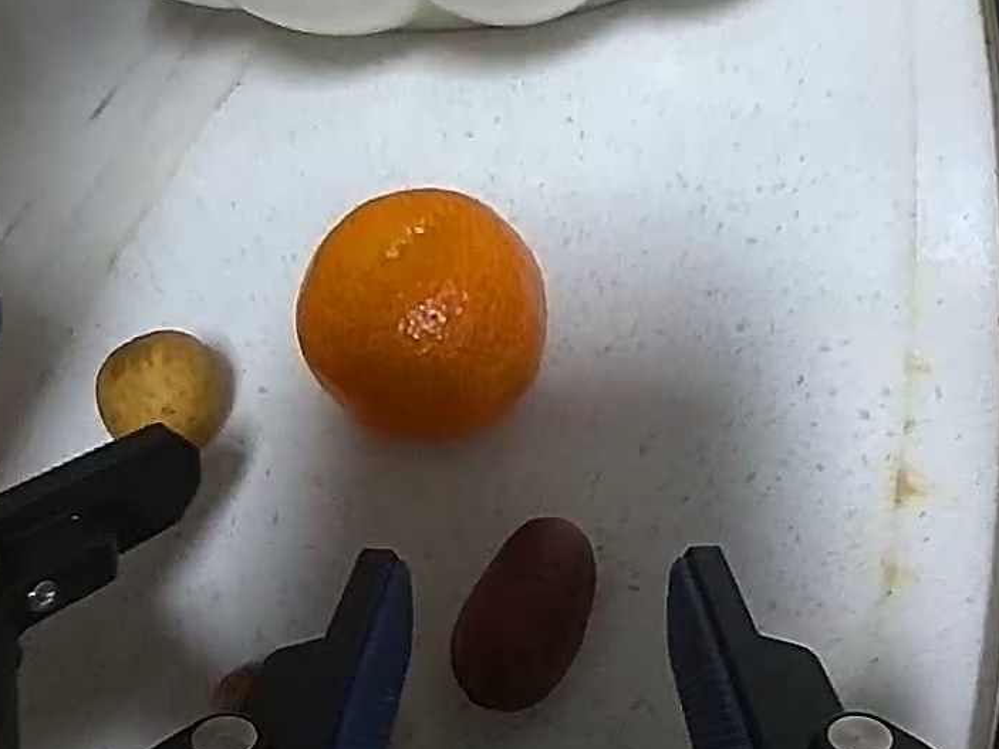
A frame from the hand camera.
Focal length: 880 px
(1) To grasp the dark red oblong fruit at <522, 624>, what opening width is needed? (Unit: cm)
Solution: ~1.9 centimeters.
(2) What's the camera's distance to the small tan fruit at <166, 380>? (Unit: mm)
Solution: ~157 millimeters.
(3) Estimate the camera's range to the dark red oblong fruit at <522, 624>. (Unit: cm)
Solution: ~12.9 centimeters.
